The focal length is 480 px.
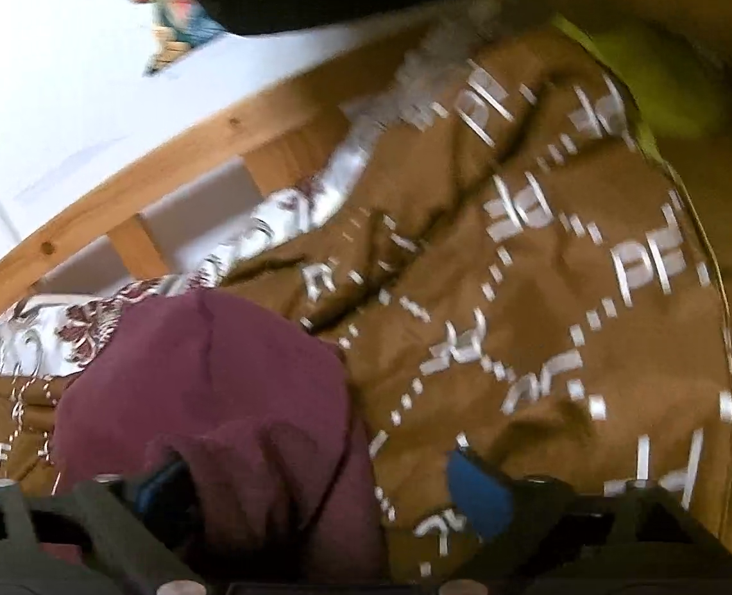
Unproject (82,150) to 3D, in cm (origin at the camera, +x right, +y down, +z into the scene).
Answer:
(-36.3, -20.1, 52.5)

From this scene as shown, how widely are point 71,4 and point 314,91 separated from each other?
0.352 m

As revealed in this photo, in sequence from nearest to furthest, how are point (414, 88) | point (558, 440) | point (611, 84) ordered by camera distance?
point (558, 440) < point (611, 84) < point (414, 88)

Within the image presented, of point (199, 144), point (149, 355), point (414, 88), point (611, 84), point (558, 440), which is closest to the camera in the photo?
point (558, 440)

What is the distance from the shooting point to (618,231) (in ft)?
0.585

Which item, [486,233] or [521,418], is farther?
[486,233]

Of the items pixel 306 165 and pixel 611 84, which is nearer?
pixel 611 84

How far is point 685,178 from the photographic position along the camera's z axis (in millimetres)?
175

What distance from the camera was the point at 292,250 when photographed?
35.4 centimetres

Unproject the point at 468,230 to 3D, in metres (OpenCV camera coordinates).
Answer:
(0.051, -0.033, 0.232)

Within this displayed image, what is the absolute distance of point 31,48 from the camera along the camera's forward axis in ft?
1.480

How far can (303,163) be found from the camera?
50.2 cm

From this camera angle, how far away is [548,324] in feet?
0.591

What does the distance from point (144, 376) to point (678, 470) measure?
0.240 metres

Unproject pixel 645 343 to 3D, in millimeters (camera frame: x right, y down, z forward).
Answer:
(91, 13, 136)

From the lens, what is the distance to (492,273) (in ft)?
0.732

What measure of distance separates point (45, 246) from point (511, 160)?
549mm

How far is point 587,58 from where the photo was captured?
204 millimetres

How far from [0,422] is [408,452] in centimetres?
45.7

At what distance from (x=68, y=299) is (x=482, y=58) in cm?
55.6

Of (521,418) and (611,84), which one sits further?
(611,84)

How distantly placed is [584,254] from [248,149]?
15.57 inches

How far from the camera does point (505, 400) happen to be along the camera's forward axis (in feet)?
0.565
